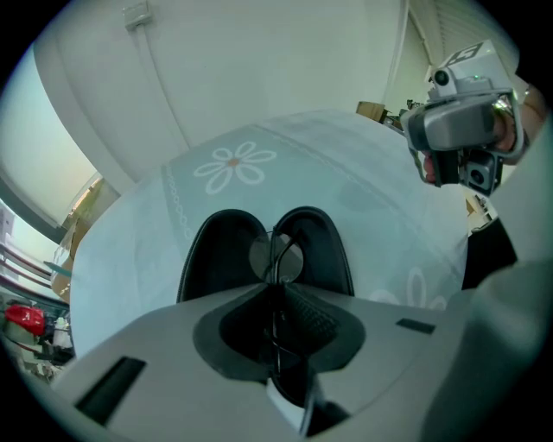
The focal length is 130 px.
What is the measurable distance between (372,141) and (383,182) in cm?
18.2

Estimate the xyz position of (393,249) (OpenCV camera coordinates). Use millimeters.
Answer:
(146, 36, 130)

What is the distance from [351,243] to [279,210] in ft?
0.316

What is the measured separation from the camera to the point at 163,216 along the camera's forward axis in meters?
0.172

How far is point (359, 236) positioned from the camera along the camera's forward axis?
0.466ft

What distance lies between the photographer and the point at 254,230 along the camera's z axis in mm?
140

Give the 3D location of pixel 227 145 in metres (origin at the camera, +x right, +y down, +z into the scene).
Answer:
(-0.114, -0.175, 0.267)

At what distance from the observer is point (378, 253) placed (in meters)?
0.129

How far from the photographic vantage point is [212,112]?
1.318 ft

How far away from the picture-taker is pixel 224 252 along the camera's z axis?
0.125 metres

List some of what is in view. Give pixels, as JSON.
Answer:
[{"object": "thin-framed glasses", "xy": [276, 258]}]

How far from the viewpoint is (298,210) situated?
13.4 centimetres

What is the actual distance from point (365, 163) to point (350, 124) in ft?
0.754

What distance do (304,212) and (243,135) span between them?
286 mm

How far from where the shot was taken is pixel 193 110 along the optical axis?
358 millimetres

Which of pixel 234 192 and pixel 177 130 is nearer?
pixel 234 192

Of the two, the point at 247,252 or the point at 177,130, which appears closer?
the point at 247,252
